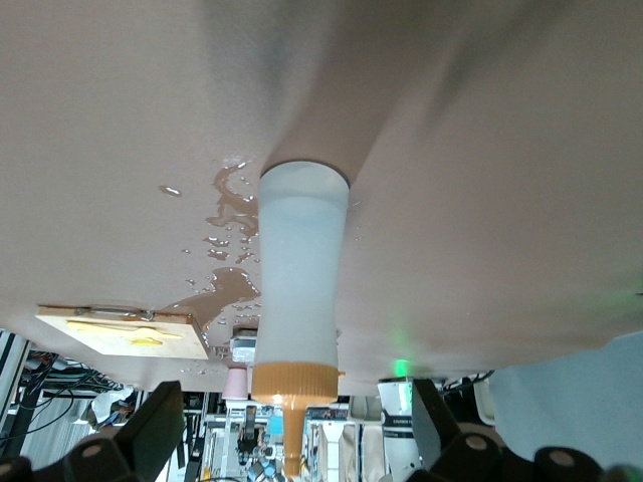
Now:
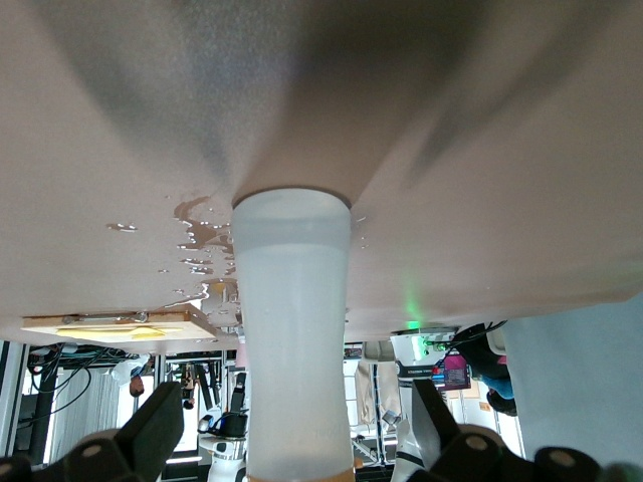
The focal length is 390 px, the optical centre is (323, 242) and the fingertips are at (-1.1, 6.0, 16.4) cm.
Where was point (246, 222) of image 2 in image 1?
[271, 185]
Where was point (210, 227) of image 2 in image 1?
[238, 199]
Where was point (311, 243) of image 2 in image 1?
[319, 201]
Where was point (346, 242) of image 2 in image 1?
[344, 209]
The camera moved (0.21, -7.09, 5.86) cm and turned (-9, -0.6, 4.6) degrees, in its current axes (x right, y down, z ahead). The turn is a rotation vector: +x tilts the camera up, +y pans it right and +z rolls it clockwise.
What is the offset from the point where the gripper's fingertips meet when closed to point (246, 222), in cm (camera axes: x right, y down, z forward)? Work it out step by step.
Match in image 1: (271, 185)
Lens distortion: small
Without the rotation = (271, 185) rotated by (9, 0.6, -4.6) degrees = (266, 125)
Shift in y = 125 − 222 = -97 px
Pixels from centre = 125 − 242 = -117 px
Depth = (focal length × move down − pixels from centre × move ahead) / shift = (390 × (-7.09) − (-117) × 5.86) / (-97) = (-2765.1 − (-685.62)) / (-97) = -2079.48 / (-97) = 21.4 cm
Right of the camera = (x − centre x) × depth / focal length = (246 − 323) × 21.4 / 390 = -4.2 cm
Down from the camera = (y − centre y) × depth / focal length = (222 − 242) × 21.4 / 390 = -1.1 cm
From the fingertips = (right, down, depth) − fingertips = (-4.2, -1.1, 21.4) − (-1.1, 6.0, 16.4) = (-3.1, -7.1, 5.0) cm
Is that point where the fingertips would close? no
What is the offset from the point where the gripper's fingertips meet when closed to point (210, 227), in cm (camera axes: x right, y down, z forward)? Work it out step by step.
Match in image 1: (238, 199)
Lens distortion: small
Without the rotation = (238, 199) rotated by (9, 0.6, -4.6) degrees = (234, 143)
Shift in y = 143 − 227 = -84 px
Pixels from centre = 143 − 242 = -99 px
Depth = (focal length × move down − pixels from centre × move ahead) / shift = (390 × (-7.09) − (-99) × 5.86) / (-84) = (-2765.1 − (-580.14)) / (-84) = -2184.96 / (-84) = 26.0 cm
Right of the camera = (x − centre x) × depth / focal length = (210 − 323) × 26.0 / 390 = -7.5 cm
Down from the camera = (y − centre y) × depth / focal length = (227 − 242) × 26.0 / 390 = -1.0 cm
From the fingertips = (right, down, depth) − fingertips = (-7.5, -1.0, 26.0) − (-1.1, 6.0, 16.4) = (-6.4, -7.0, 9.6) cm
Is that point where the fingertips would close? no
